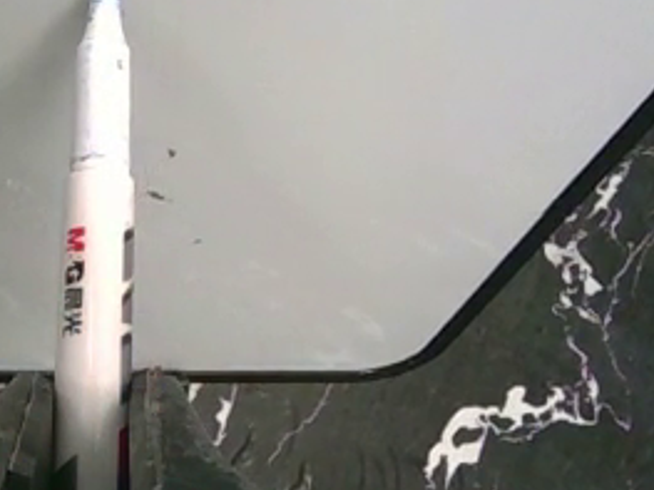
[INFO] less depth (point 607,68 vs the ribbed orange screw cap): Ribbed orange screw cap not found.
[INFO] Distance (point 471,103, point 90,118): 7.6 cm.
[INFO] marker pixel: 95,195
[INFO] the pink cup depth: No pink cup visible.
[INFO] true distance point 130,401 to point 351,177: 9.0 cm.
